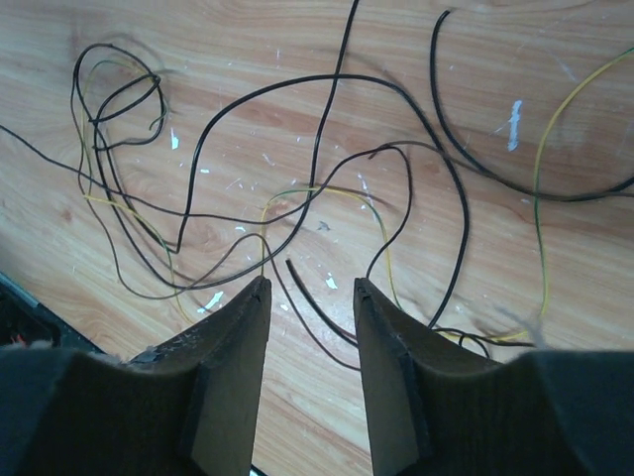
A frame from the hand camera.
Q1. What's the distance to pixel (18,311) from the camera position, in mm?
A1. 453 mm

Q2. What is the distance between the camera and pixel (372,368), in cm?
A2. 10.5 cm

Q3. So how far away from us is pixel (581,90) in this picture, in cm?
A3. 19.1 cm

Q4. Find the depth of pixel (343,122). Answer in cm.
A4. 25.1 cm

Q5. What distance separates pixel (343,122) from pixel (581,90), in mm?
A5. 129 mm

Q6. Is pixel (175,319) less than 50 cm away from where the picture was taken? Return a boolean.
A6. True

